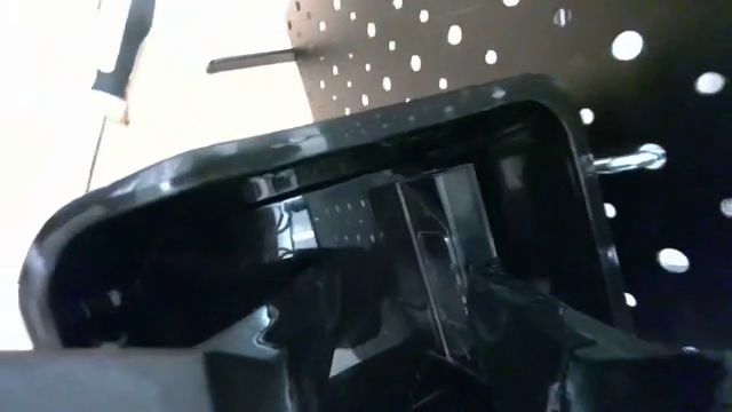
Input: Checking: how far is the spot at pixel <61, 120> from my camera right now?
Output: Roughly 22.0cm.
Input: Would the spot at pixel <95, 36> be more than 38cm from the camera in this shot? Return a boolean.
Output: False
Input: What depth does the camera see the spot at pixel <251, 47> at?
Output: That's 26.0cm.
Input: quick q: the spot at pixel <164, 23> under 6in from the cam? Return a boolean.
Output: False
